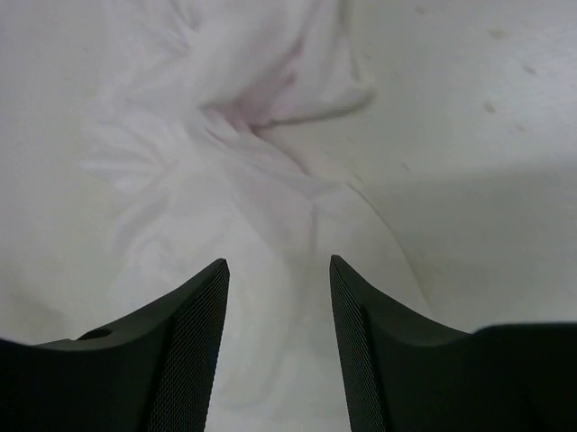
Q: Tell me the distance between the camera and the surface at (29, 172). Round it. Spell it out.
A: forty-two centimetres
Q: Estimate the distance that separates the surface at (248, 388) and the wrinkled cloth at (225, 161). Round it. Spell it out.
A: seventeen centimetres
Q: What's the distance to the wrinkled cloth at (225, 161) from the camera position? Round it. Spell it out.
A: twenty-four centimetres
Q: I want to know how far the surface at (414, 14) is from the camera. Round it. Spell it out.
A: sixteen centimetres
